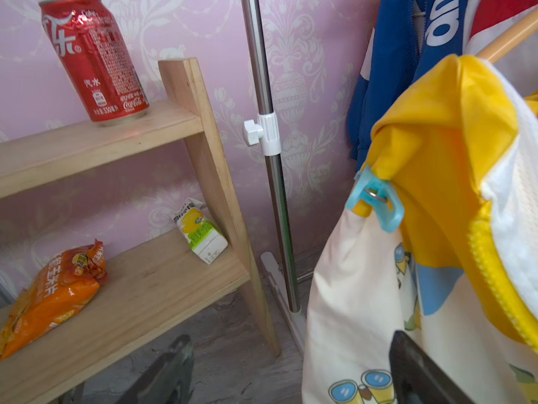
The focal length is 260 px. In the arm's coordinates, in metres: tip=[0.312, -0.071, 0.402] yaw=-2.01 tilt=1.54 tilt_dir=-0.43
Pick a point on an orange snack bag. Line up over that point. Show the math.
Orange snack bag: pixel (67, 282)
Going straight down, the gripper lands: below the image
Error right in the image ≈ -0.312 m
Error up in the image ≈ 0.189 m
Image right, in the arm's axes = (cos(yaw), sin(yaw)) = (cos(-2.01), sin(-2.01)) = (-0.425, -0.905)
Image up, in the arm's axes = (-sin(yaw), cos(yaw)) = (0.905, -0.425)
Move = error right * image right + error up * image up = -0.312 * (-0.425, -0.905) + 0.189 * (0.905, -0.425) = (0.304, 0.202) m
New position = tip + move = (0.312, -0.071) + (0.304, 0.202) = (0.616, 0.131) m
Length of the move = sqrt(0.304^2 + 0.202^2) = 0.365 m
Lined up to begin with (within 0.02 m)? 0.365 >= 0.02, so no
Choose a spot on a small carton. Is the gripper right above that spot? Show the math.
Small carton: pixel (201, 232)
Going straight down, the gripper lands: below the image
Error right in the image ≈ -0.152 m
Error up in the image ≈ 0.262 m
Image right, in the arm's axes = (cos(yaw), sin(yaw)) = (cos(-2.01), sin(-2.01)) = (-0.425, -0.905)
Image up, in the arm's axes = (-sin(yaw), cos(yaw)) = (0.905, -0.425)
Move = error right * image right + error up * image up = -0.152 * (-0.425, -0.905) + 0.262 * (0.905, -0.425) = (0.302, 0.026) m
New position = tip + move = (0.312, -0.071) + (0.302, 0.026) = (0.614, -0.045) m
Length of the move = sqrt(0.302^2 + 0.026^2) = 0.303 m
Lined up (within 0.02 m)? 0.303 >= 0.02, so no
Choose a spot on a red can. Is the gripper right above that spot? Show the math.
Red can: pixel (80, 24)
Going straight down, the gripper lands: below the image
Error right in the image ≈ -0.197 m
Error up in the image ≈ 0.239 m
Image right, in the arm's axes = (cos(yaw), sin(yaw)) = (cos(-2.01), sin(-2.01)) = (-0.425, -0.905)
Image up, in the arm's axes = (-sin(yaw), cos(yaw)) = (0.905, -0.425)
Move = error right * image right + error up * image up = -0.197 * (-0.425, -0.905) + 0.239 * (0.905, -0.425) = (0.300, 0.077) m
New position = tip + move = (0.312, -0.071) + (0.300, 0.077) = (0.612, 0.006) m
Length of the move = sqrt(0.300^2 + 0.077^2) = 0.310 m
Lined up (within 0.02 m)? 0.310 >= 0.02, so no
